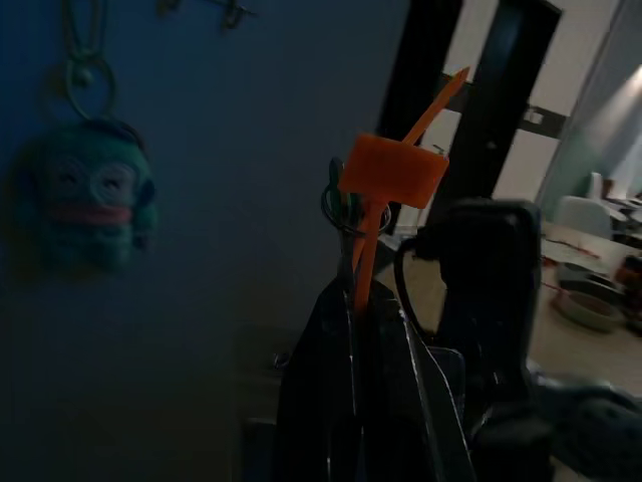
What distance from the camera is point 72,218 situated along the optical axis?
0.779 feet

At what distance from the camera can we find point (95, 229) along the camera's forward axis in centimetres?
24.4

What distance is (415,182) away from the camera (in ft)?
0.309

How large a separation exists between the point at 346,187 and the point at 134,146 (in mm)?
209

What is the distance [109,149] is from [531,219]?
242 millimetres

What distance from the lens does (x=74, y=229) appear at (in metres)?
0.240

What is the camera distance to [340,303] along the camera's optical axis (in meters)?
0.086

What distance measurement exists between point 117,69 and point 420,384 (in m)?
0.275

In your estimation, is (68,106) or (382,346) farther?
(68,106)

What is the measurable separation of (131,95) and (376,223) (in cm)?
23.9

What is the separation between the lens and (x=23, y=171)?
234 millimetres

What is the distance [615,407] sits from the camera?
0.228 m

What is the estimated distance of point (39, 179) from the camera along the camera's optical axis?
23.3 centimetres

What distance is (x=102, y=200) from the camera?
0.242 metres

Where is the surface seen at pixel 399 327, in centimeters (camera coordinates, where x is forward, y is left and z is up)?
(7.9, -1.6, -1.6)

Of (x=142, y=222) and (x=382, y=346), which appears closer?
(x=382, y=346)

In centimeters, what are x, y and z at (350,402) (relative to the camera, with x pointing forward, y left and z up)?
(6.6, -0.5, -2.6)

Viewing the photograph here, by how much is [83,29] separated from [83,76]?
2.7cm

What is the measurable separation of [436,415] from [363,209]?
2.03 inches

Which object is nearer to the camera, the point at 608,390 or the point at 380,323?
the point at 380,323

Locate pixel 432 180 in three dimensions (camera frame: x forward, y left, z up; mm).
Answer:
(94, -27, 15)
